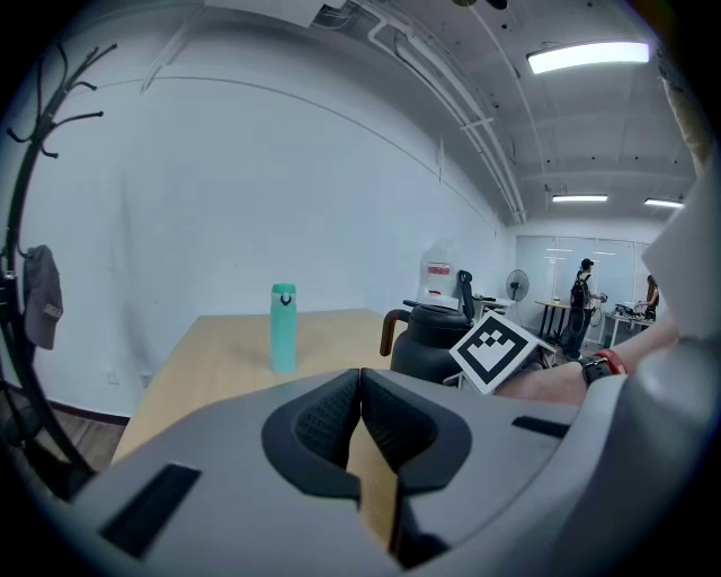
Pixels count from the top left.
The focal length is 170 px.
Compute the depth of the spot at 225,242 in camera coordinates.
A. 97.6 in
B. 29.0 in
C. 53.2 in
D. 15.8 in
B
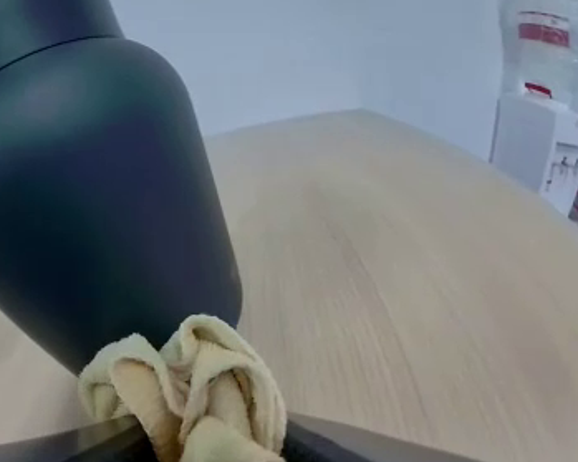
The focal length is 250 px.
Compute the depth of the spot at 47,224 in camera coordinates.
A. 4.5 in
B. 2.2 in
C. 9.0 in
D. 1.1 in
B
